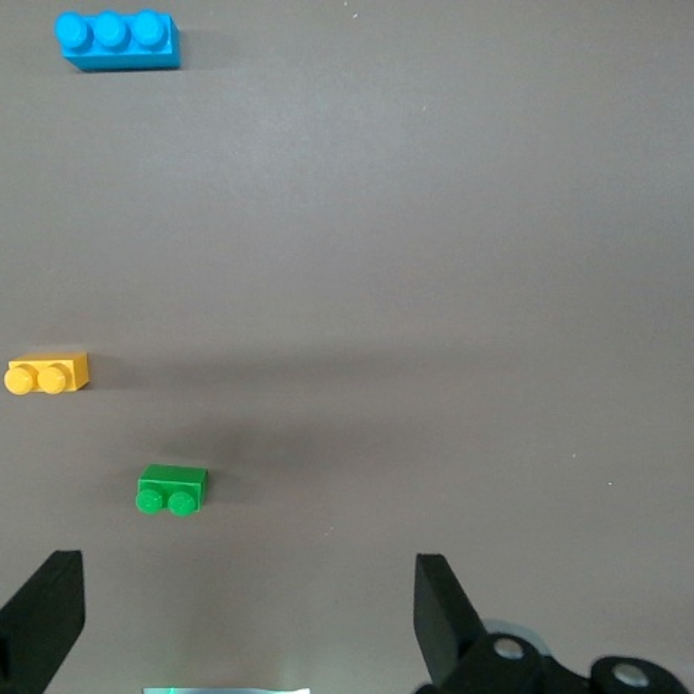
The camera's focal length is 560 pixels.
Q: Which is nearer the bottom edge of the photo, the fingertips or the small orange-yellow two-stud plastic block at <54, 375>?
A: the fingertips
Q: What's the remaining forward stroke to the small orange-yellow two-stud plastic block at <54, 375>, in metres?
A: 0.359
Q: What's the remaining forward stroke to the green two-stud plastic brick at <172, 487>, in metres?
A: 0.384
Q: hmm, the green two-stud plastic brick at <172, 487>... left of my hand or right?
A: left
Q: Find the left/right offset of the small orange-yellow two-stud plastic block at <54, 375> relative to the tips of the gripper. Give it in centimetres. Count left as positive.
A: +20.8
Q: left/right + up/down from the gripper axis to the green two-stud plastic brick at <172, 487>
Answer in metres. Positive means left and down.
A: [+0.105, +0.106]
